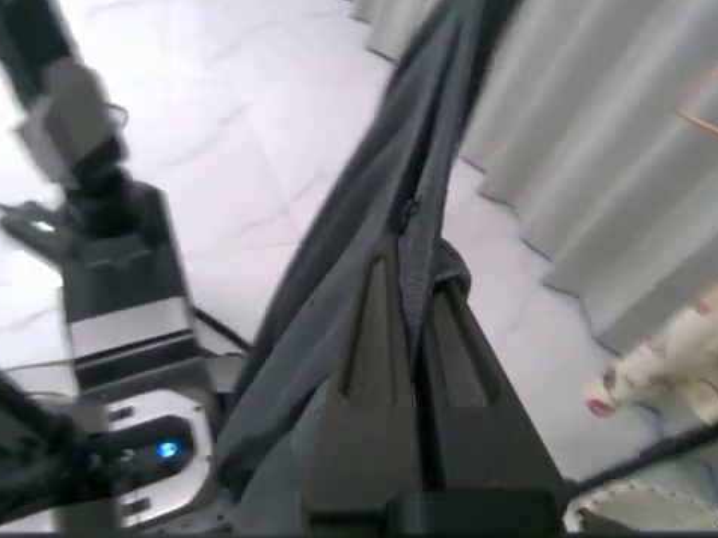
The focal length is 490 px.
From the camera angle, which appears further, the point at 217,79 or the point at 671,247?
the point at 217,79

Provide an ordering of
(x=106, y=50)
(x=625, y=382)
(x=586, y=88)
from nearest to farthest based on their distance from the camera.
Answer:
(x=625, y=382) < (x=586, y=88) < (x=106, y=50)

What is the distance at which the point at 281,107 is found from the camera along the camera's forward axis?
1.792m

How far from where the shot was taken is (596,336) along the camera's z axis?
148.5 cm

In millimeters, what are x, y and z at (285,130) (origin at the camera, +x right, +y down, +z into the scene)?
(-260, -493, 1724)

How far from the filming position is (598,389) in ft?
2.099

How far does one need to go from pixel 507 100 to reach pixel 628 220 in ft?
1.959

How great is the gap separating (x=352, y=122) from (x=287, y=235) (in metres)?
0.640

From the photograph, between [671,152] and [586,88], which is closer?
[671,152]

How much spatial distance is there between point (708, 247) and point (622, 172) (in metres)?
0.309

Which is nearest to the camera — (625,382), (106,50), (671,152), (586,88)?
(625,382)

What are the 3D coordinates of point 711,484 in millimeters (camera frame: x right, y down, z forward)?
(935, 573, 1275)

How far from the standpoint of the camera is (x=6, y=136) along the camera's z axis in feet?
4.599

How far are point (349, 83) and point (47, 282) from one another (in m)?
1.360

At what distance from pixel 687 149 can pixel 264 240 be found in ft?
3.658

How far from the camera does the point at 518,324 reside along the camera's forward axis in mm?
1463

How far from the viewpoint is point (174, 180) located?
1.454 metres

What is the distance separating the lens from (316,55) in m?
2.058

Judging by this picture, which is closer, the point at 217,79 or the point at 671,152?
the point at 671,152

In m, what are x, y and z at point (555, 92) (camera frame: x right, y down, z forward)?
(0.600, -0.539, 1.476)

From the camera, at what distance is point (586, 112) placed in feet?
4.706

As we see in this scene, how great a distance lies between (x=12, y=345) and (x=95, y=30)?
4.287 ft

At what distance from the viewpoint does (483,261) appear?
1588 millimetres
